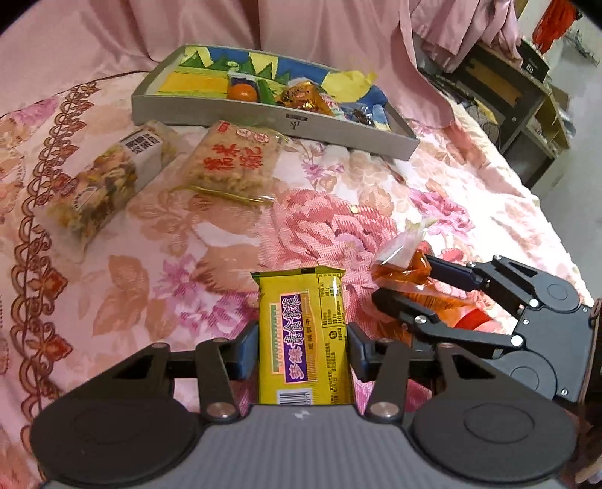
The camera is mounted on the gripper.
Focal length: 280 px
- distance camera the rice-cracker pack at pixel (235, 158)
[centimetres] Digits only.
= 22.1
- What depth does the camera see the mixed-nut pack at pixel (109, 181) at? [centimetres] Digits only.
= 16.2
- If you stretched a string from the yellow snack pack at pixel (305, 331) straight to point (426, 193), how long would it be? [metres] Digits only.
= 0.295
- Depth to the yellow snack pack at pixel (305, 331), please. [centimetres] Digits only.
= 14.0
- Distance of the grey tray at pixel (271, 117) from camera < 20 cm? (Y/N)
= N
